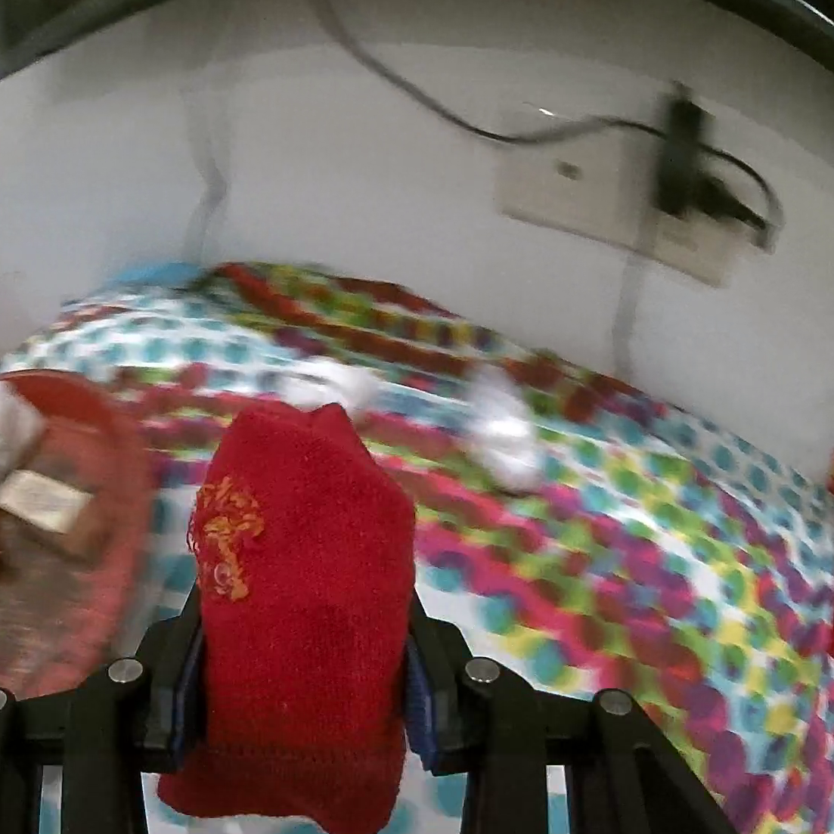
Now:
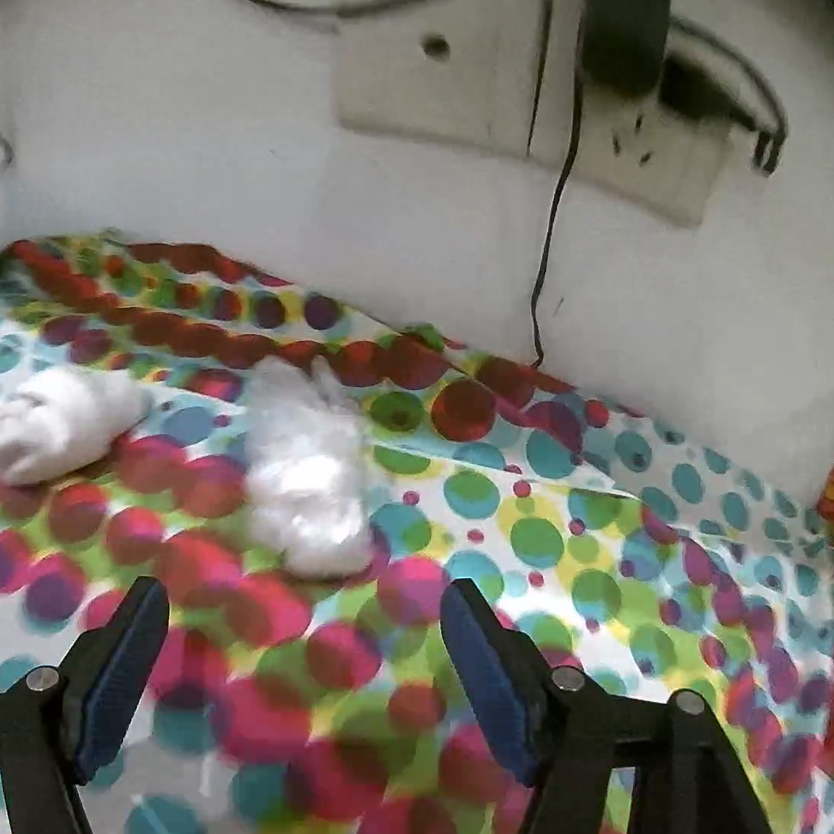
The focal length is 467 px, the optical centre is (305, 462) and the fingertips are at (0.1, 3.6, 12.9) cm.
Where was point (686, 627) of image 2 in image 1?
[723, 541]
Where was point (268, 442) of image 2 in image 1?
[483, 416]
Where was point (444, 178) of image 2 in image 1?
[567, 255]
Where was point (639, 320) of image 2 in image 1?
[684, 347]
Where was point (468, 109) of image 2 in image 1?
[586, 213]
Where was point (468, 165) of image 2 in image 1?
[582, 247]
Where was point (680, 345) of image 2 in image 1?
[711, 362]
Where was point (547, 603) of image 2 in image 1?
[637, 516]
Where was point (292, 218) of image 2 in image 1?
[464, 272]
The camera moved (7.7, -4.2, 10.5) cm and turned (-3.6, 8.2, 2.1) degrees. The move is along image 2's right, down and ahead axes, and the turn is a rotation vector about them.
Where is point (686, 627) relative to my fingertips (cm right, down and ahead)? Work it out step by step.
In image 1: (723, 541)
Lens distortion: too large to triangulate
Depth by eye ~ 13.6 cm
Right of the camera ~ 15.8 cm
Down from the camera ~ 6.9 cm
From the fingertips = (right, down, depth) - fingertips = (15.8, 6.9, 13.6) - (0.1, 3.6, 12.9) = (15.7, 3.3, 0.7) cm
Is that point where the fingertips would close? no
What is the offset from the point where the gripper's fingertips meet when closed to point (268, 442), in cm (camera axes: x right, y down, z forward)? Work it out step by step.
In image 1: (483, 416)
Lens distortion: too large to triangulate
Depth by eye ~ 15.6 cm
Right of the camera = (x - centre x) * depth / focal length = (268 - 305) * 15.6 / 467 = -1.2 cm
Down from the camera = (y - centre y) * depth / focal length = (442 - 462) * 15.6 / 467 = -0.7 cm
From the fingertips = (right, down, depth) - fingertips = (-1.2, -0.7, 15.6) - (0.1, 3.6, 12.9) = (-1.3, -4.3, 2.7) cm
Is that point where the fingertips would close? no
